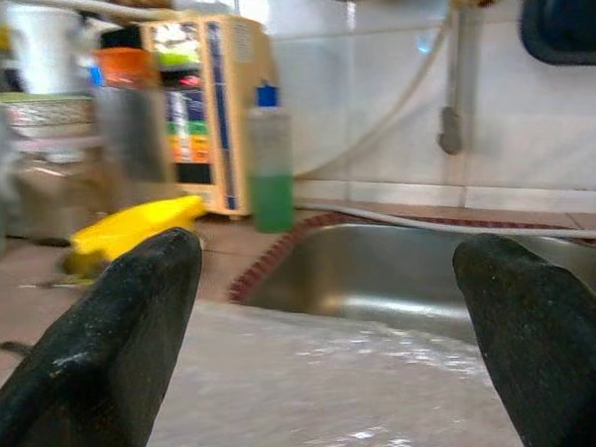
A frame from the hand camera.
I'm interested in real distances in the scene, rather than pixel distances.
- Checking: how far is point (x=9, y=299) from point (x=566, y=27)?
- 71.8 centimetres
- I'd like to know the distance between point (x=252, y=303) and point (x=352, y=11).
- 47.0 centimetres
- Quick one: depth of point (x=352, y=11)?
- 60.5 centimetres
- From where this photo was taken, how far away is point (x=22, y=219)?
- 55.1 centimetres
